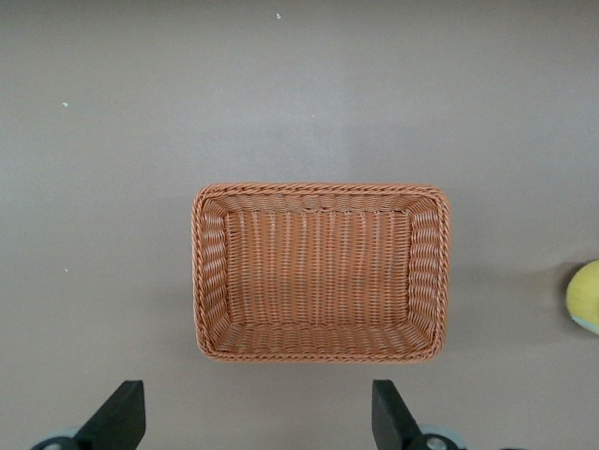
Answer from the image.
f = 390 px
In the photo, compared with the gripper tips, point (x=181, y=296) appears higher.
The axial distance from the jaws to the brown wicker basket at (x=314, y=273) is 0.413 m.
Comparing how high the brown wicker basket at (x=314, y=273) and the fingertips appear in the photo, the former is higher.
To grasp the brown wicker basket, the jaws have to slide right.
